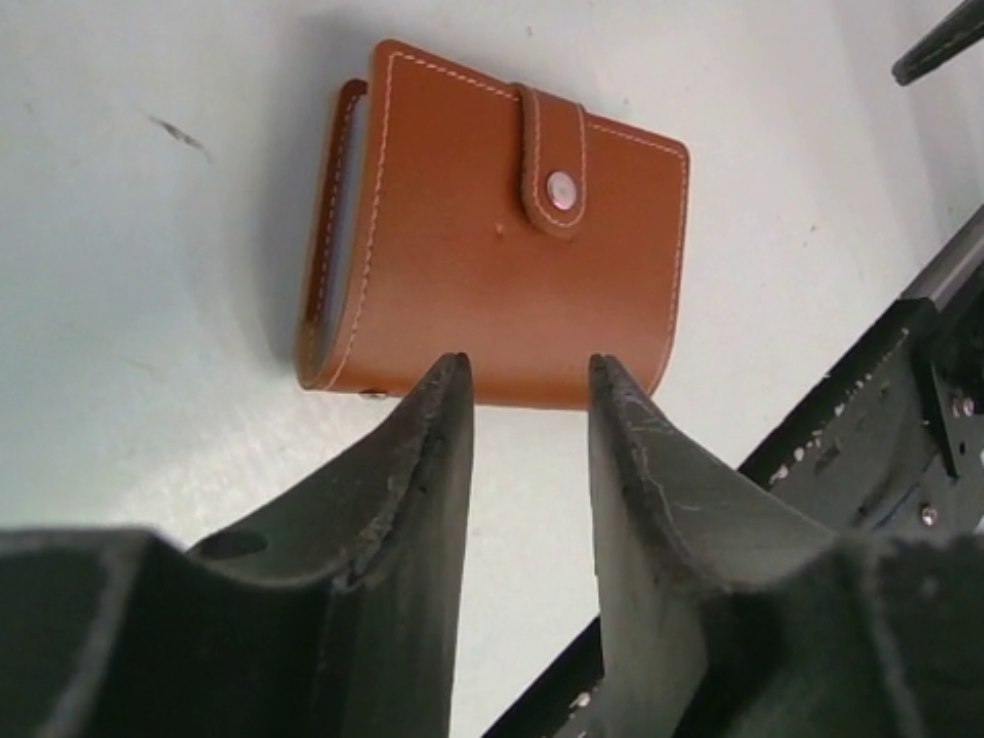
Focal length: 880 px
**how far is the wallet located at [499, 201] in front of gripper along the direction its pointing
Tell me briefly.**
The approach-axis offset between the TCP and the wallet located at [499, 201] is 0.063 m.

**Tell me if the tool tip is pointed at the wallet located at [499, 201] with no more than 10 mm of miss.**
No

